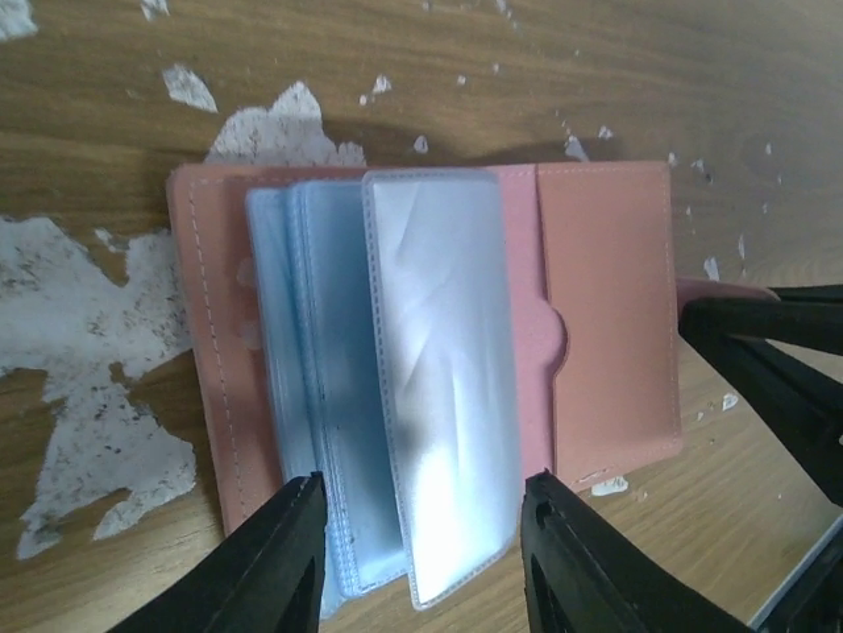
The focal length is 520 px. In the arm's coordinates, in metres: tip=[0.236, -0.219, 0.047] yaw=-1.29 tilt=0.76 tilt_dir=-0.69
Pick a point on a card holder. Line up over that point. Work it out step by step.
Card holder: at (408, 427)
Where the gripper would land: (364, 477)
Gap right in the picture ≈ 0.006 m
Gap up in the picture ≈ 0.012 m
Picture right, in the arm's axes = (cos(yaw), sin(yaw)) = (cos(-1.29), sin(-1.29)) = (0.277, -0.961)
Picture up, in the arm's axes = (-sin(yaw), cos(yaw)) = (0.961, 0.277)
Move = gap right × picture right + gap up × picture up = 0.006 × (0.277, -0.961) + 0.012 × (0.961, 0.277) = (0.013, -0.002) m
Target = tip + move = (0.236, -0.219) + (0.013, -0.002) = (0.249, -0.221) m
Length of the move = √(0.013² + (-0.002)²) = 0.013 m
Already lined up (within 0.02 m)? 0.013 < 0.02, so yes
